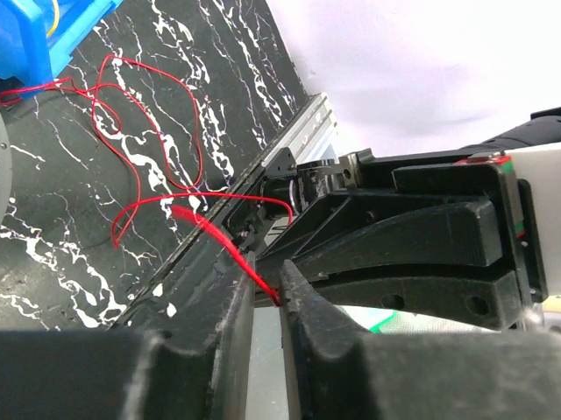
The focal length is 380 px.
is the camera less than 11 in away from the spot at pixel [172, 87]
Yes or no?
No
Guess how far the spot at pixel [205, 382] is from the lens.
1.9 in
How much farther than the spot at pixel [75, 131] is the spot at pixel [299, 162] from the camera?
12.7 in
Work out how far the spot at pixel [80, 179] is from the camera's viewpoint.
13.7 in
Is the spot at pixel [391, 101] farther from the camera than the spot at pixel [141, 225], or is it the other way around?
The spot at pixel [391, 101]
